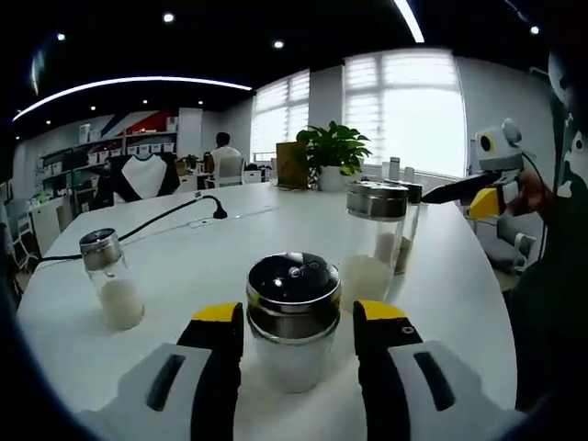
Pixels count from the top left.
The tabletop at pixel (211, 248) and the seasoning bottle at pixel (294, 320) are two hundred sixty-seven millimetres apart.
The z-distance from the camera to the point at (295, 77) is two thousand nine hundred five millimetres.
The vector from the point at (146, 147) to the point at (304, 72) has a length of three thousand seven hundred seventy-nine millimetres.
Between the seasoning bottle at pixel (294, 320) and the tabletop at pixel (211, 248), the more distant from the lens is the tabletop.
The camera's distance to the point at (304, 72) is greater than its distance to the point at (167, 272) by two thousand five hundred twenty-eight millimetres.
In the comparison between the point at (439, 91) and the point at (307, 168), the closer to the camera is the point at (307, 168).
The difference in camera distance, the point at (146, 147) minus the point at (271, 308), is three thousand ninety-nine millimetres.
